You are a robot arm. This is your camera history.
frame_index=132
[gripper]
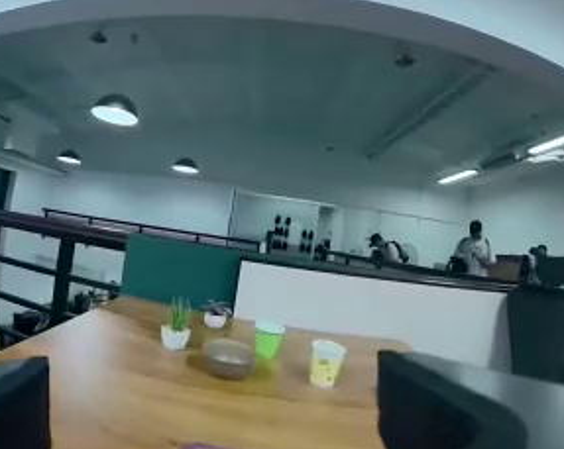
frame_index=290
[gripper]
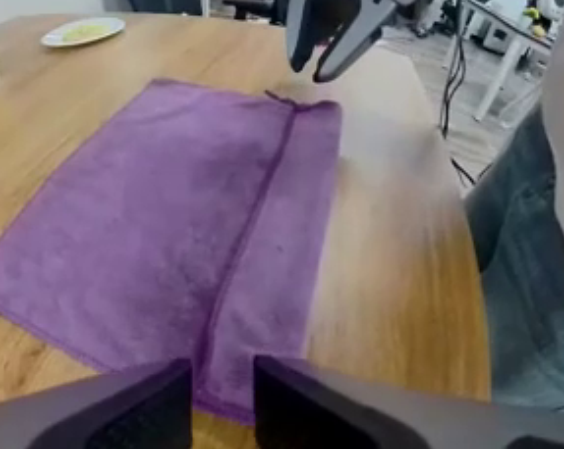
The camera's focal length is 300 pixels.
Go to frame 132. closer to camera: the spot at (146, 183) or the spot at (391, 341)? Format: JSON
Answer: {"result": "spot at (391, 341)"}
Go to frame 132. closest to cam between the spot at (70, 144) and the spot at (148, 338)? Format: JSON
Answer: {"result": "spot at (148, 338)"}
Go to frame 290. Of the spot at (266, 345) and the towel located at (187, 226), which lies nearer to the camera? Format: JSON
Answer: {"result": "spot at (266, 345)"}
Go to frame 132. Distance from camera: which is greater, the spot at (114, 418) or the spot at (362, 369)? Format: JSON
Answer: {"result": "spot at (362, 369)"}
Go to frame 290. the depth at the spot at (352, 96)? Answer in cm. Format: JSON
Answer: {"result_cm": 36.1}
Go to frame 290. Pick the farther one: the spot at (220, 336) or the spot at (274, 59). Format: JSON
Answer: {"result": "spot at (274, 59)"}
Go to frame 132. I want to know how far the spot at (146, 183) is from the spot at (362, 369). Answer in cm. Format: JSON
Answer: {"result_cm": 528.7}
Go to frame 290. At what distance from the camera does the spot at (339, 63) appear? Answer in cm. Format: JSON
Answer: {"result_cm": 25.8}
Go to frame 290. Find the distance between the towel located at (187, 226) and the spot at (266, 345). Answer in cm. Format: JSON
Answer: {"result_cm": 9.5}
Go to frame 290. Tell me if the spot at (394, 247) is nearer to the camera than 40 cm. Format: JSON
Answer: {"result": true}
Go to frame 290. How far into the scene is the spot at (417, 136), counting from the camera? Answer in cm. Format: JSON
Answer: {"result_cm": 33.0}
